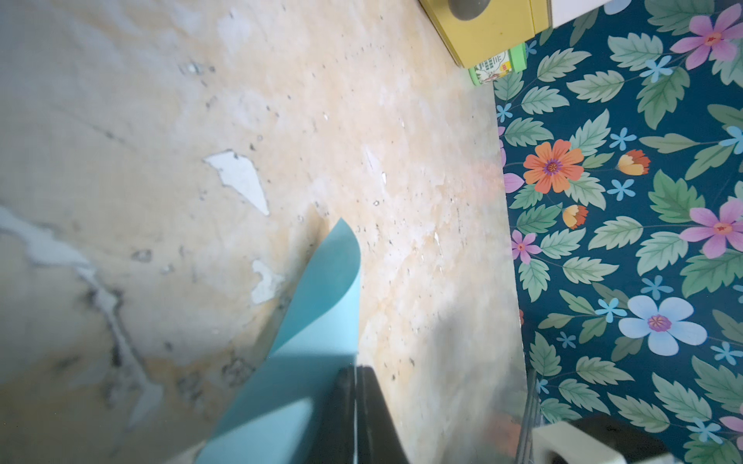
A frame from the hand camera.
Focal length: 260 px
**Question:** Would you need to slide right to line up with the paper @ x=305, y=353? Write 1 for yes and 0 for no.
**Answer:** 0

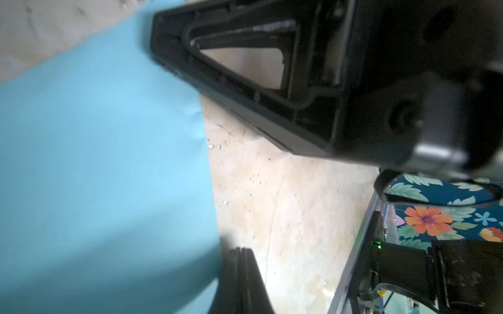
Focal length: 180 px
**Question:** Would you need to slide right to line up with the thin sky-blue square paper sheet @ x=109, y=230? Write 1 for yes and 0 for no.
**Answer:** 0

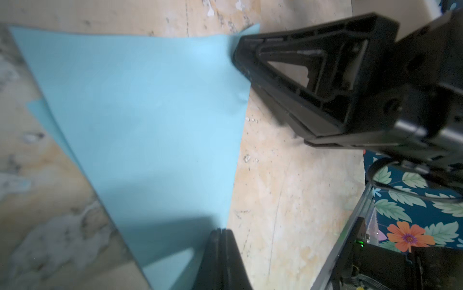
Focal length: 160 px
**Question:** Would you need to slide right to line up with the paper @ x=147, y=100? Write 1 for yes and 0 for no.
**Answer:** 0

